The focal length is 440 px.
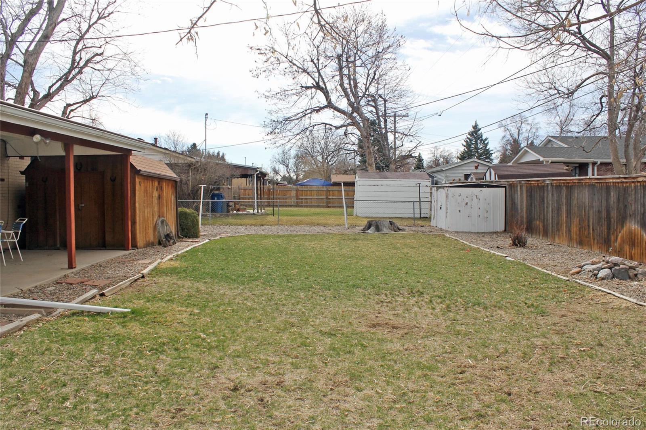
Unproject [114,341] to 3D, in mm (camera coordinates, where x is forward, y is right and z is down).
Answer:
(4105, -1960, 1183)

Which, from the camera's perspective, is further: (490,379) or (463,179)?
(463,179)

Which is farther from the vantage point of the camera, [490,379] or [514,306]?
[514,306]

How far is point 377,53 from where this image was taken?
22625 mm

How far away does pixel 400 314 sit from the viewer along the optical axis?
17.3 feet

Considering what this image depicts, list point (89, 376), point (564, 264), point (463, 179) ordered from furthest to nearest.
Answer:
point (463, 179), point (564, 264), point (89, 376)

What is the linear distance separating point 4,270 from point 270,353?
590 centimetres

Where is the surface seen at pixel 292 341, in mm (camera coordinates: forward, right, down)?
(4254, -300, 1234)

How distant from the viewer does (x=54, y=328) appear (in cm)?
441

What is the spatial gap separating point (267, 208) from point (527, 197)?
68.3 ft

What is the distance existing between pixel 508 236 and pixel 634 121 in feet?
17.8

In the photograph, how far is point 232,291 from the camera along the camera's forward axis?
6.23m

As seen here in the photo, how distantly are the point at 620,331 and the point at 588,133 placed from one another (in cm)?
1269

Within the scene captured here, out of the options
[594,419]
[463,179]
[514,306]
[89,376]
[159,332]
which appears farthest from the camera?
[463,179]

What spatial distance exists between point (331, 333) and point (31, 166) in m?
8.86

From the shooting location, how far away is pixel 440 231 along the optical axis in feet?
51.4

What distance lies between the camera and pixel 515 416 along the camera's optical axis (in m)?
2.90

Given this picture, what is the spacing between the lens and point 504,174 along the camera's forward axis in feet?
82.6

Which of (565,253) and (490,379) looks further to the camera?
(565,253)

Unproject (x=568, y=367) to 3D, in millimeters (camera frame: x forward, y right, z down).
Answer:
(3678, 2064, 1284)

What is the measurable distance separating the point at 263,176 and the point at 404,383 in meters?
26.1

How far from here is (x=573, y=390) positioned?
129 inches

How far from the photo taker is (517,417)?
289 centimetres
